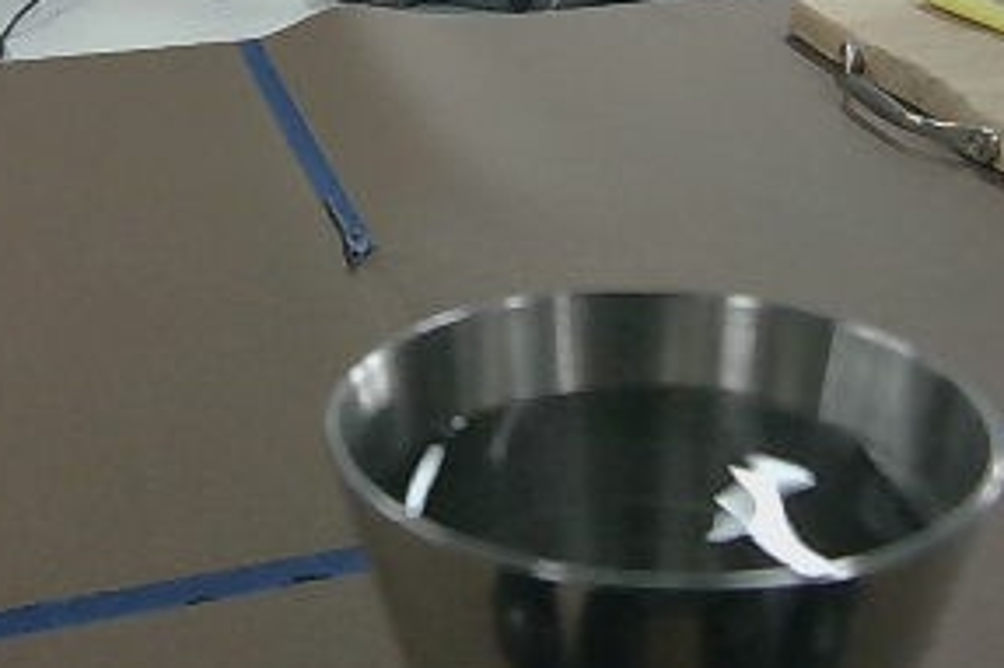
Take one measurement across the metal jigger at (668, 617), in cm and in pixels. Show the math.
Actual span ≈ 5.8 cm
Endpoints: (390, 617), (935, 617)
Span in the image = 935 - 390 = 545 px
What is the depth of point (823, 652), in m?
0.16
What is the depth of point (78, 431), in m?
0.42
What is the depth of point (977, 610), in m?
0.35
